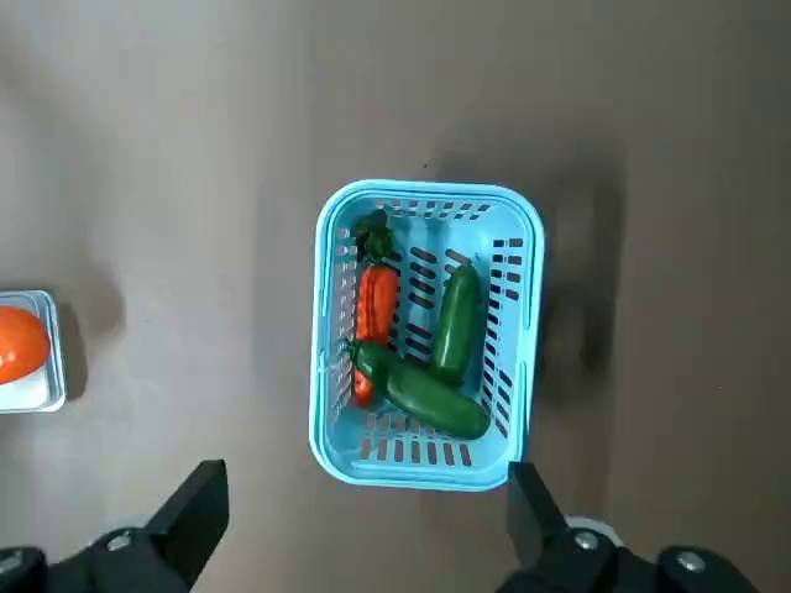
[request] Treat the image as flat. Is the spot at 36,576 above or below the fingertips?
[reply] below
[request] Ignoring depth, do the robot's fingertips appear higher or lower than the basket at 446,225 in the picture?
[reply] lower
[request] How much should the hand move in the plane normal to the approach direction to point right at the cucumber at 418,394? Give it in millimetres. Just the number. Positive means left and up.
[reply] -30, -88
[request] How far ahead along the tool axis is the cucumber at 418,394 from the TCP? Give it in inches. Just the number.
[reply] 14
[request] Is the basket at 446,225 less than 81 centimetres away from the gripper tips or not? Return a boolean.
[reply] true
